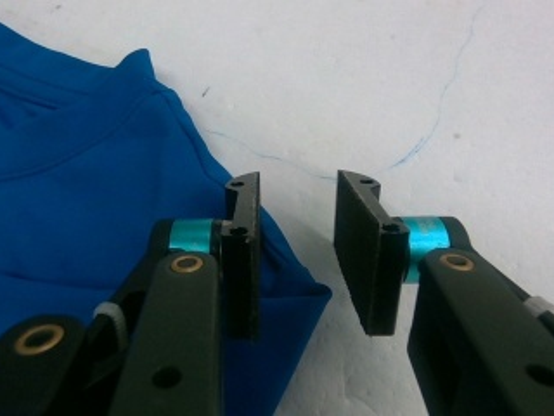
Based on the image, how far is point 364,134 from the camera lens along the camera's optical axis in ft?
0.417

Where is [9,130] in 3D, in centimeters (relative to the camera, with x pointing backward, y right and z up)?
(-11.8, -8.7, 2.5)

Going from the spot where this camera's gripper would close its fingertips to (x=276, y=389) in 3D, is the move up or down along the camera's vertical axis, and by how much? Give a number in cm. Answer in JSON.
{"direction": "down", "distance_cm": 3.5}

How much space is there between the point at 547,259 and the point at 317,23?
112 mm

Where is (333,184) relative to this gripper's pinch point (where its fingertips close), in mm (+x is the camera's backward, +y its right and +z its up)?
(-7, 14, 14)

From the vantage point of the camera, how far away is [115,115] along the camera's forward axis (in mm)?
113

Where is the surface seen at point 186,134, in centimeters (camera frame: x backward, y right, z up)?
(-10.6, -2.6, 2.1)

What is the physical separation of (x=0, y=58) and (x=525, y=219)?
18.5cm

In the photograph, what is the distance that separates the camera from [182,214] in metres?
0.098

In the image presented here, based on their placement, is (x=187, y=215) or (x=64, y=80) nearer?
(x=187, y=215)

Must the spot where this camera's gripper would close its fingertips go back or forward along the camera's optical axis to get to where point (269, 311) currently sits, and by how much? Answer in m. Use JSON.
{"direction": "back", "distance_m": 0.026}

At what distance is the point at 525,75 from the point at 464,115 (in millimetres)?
30

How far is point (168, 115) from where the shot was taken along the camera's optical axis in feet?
0.370

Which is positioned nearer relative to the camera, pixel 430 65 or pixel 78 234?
pixel 78 234

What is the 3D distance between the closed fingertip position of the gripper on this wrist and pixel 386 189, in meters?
0.033

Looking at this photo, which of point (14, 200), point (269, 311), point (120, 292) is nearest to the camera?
point (120, 292)

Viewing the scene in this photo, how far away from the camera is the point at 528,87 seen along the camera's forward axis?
0.136m

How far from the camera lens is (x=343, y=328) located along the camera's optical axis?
0.103 meters

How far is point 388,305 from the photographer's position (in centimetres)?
7.9

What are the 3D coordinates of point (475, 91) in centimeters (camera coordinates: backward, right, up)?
(-13.5, 7.0, 4.1)

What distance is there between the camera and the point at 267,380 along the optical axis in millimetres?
85

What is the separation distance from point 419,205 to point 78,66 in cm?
12.6

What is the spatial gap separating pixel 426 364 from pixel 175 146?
0.262ft

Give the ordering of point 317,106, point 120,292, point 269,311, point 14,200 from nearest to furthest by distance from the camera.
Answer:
point 120,292 → point 269,311 → point 14,200 → point 317,106

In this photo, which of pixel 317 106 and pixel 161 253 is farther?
pixel 317 106

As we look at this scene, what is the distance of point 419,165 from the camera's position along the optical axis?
0.403ft
